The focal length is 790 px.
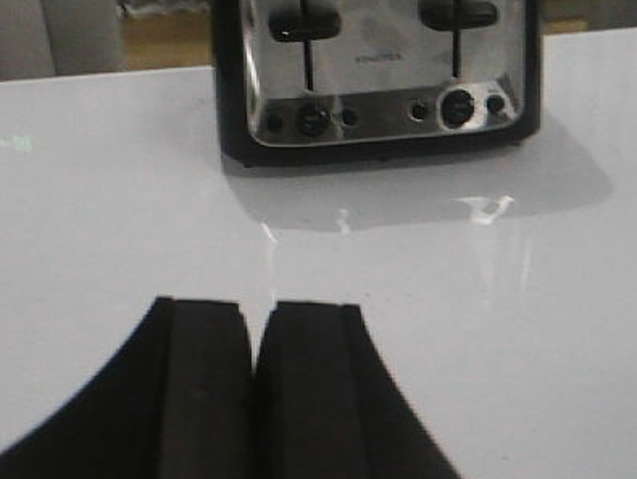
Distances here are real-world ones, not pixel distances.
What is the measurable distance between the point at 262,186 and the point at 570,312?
10.22 inches

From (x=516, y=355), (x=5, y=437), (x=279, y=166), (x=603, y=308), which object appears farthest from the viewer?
(x=279, y=166)

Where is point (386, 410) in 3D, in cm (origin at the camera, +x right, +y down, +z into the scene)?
(0.8, 2.0, 9.4)

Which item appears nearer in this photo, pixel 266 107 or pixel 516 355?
pixel 516 355

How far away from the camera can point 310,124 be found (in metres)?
0.623

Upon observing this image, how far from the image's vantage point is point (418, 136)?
0.628 metres

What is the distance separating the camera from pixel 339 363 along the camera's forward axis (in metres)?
0.102

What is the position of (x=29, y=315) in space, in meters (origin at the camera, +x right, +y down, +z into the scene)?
(-0.182, 0.048, 0.493)

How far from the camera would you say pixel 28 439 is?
8.1 centimetres

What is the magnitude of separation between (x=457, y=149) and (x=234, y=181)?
182 mm

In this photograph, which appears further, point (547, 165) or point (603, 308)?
point (547, 165)

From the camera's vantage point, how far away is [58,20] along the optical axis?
1.508 m

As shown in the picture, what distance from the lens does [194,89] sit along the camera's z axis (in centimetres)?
83.4

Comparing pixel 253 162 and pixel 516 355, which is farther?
pixel 253 162

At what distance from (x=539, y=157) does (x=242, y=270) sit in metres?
0.276

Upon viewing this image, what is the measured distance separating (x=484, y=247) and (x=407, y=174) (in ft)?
0.398

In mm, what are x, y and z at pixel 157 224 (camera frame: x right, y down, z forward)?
(-121, -11, 586)

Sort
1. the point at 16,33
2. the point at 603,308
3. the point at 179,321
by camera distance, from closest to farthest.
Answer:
the point at 179,321 → the point at 603,308 → the point at 16,33

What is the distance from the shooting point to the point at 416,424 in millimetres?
93

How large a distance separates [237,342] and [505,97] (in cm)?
56.0

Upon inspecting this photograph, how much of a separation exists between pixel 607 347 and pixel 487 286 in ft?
0.258

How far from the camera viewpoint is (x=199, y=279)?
0.519 metres

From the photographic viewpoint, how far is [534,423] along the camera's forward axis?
401mm
